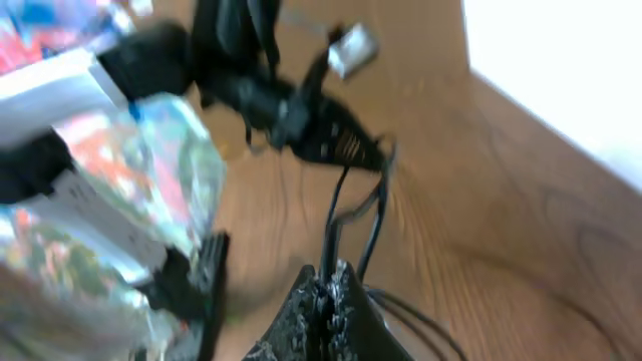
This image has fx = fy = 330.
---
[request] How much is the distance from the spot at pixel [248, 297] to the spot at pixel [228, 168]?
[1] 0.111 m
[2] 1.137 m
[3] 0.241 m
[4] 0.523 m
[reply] [4]
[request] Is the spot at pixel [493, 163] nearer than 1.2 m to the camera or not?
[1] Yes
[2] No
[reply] [1]
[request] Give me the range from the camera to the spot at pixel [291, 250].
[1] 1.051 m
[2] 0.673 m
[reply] [2]
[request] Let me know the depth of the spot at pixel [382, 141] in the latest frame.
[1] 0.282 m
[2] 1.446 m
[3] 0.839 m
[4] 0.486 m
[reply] [3]
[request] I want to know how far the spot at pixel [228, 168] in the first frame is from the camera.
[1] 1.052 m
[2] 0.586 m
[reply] [1]
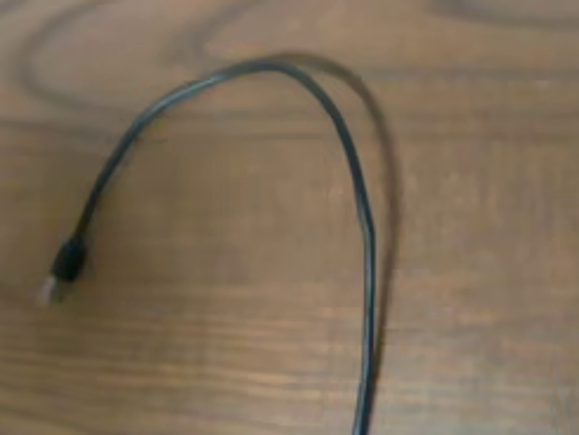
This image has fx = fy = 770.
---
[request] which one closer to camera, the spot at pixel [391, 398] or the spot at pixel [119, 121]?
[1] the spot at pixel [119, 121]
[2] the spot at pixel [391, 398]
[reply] [2]
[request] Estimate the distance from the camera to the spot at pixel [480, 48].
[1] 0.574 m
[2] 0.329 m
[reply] [2]
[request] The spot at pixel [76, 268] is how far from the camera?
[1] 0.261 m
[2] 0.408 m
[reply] [2]
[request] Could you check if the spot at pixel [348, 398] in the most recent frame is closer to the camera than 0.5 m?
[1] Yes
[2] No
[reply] [1]
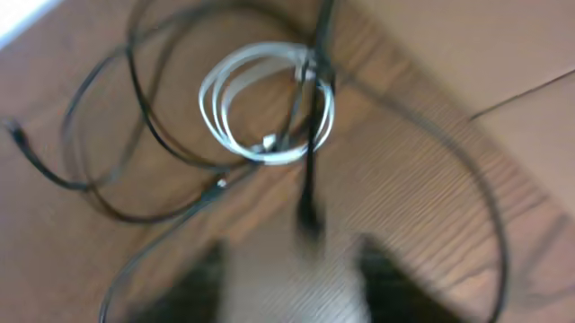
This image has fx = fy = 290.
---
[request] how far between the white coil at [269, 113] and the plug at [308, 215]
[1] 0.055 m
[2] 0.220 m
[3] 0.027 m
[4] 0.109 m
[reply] [4]
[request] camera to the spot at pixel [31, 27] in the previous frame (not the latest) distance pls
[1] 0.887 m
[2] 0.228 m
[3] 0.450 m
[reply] [3]
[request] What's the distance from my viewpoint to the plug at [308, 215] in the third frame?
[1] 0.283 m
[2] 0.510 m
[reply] [1]
